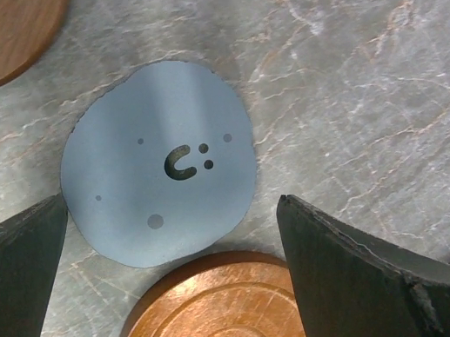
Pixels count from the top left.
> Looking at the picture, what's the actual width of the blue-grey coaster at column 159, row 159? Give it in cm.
Width-wise, the blue-grey coaster at column 159, row 159 comes in at 8.6 cm.
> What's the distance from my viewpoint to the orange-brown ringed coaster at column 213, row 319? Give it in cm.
The orange-brown ringed coaster at column 213, row 319 appears at a camera distance of 17.2 cm.
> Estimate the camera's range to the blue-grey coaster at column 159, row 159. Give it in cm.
The estimated depth of the blue-grey coaster at column 159, row 159 from the camera is 15.5 cm.
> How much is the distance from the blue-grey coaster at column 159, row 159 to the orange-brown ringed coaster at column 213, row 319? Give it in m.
Measured in 3D, the distance from the blue-grey coaster at column 159, row 159 to the orange-brown ringed coaster at column 213, row 319 is 0.079 m.
